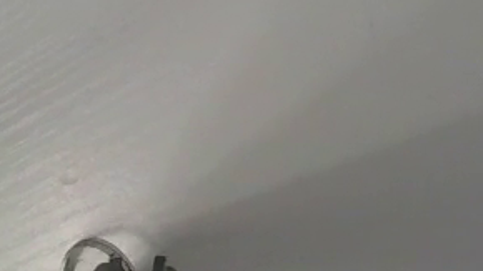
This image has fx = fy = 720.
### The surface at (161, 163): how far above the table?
0 mm

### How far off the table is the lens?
143 mm

